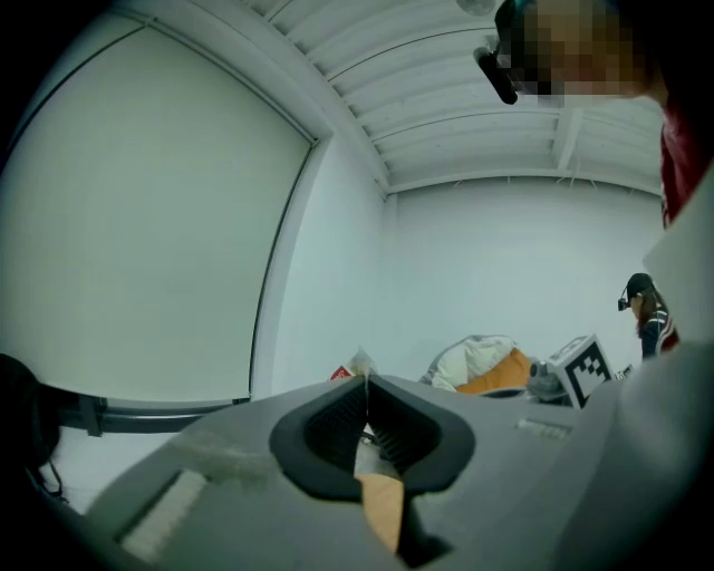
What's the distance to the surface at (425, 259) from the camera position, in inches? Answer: Somewhere near 60.7 inches.
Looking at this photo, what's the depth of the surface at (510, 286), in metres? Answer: Approximately 1.125 metres.
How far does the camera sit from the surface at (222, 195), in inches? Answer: The depth is 26.2 inches.
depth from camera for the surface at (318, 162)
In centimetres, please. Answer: Its depth is about 103.0 centimetres.
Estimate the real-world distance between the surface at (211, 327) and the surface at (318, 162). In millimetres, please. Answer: Somewhere around 1237 millimetres.
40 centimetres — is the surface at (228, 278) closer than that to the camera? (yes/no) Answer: no
